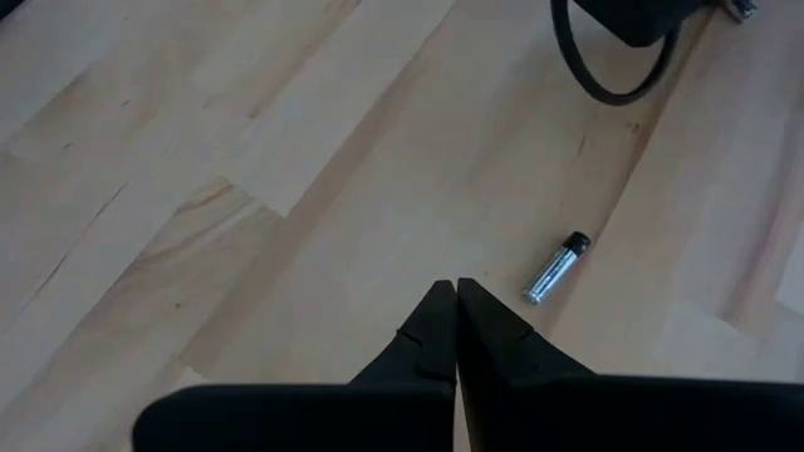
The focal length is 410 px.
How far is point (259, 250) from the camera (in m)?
0.199
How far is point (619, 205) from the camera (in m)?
0.219
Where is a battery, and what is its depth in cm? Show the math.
Position in the image: (575, 244)
Opposite edges: (528, 301), (584, 235)
Apparent size = sqrt((584 - 528)^2 + (301 - 235)^2) = 87 px
Real size ≈ 4.4 cm
Distance from the camera = focal length * real size / apparent size = 410 * 4.4 / 87 = 20.7 cm
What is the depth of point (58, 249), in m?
0.192
